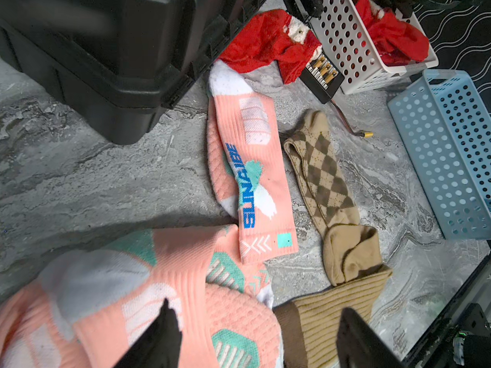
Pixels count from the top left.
If this photo were turned upside down, would the tan cuff at (321, 327) show up to the left or right of the pink sock at (231, 343)? -> Left
Starting at the pink sock at (231, 343) in the picture, which direction, right or left, leads horizontally to the tan cuff at (321, 327)? -> Right
